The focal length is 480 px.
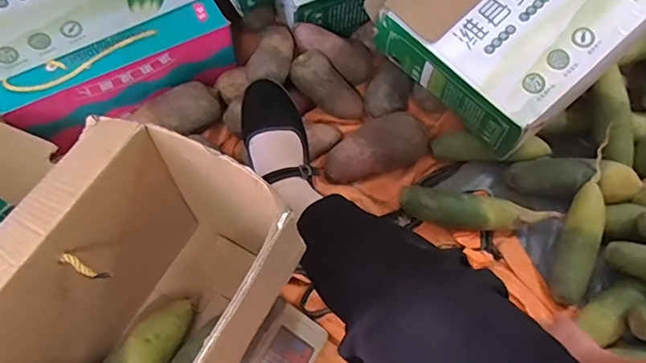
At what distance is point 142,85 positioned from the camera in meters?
0.721

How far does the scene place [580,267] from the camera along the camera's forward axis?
26.82 inches

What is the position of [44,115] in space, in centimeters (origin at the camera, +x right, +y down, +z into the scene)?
(-39.3, -9.4, 67.9)

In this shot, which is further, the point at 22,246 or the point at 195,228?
the point at 195,228

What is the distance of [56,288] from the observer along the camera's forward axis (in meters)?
0.389

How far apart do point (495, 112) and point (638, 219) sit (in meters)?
0.291

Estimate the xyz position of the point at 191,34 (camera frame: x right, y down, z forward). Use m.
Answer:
(-0.195, -0.218, 0.713)

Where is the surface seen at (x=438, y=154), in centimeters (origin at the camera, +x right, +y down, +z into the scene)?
(18.6, -4.3, 77.5)

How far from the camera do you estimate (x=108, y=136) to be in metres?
0.391

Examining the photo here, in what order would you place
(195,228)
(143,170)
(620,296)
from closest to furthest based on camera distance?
(143,170) < (195,228) < (620,296)

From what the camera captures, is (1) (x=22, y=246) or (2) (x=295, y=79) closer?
(1) (x=22, y=246)

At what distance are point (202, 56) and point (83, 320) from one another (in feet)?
1.396

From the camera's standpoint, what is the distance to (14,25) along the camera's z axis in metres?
0.607

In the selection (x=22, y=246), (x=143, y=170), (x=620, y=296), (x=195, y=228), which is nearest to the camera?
(x=22, y=246)

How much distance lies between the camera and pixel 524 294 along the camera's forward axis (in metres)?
0.715

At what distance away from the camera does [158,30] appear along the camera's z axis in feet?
2.354

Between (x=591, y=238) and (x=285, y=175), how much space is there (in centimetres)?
44.1

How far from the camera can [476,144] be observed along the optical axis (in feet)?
2.473

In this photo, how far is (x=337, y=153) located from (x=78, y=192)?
0.442 meters

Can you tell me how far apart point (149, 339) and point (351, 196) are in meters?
0.362

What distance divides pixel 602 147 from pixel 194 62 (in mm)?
626

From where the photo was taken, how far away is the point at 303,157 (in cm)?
68.1

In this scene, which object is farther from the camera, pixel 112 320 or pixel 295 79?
pixel 295 79
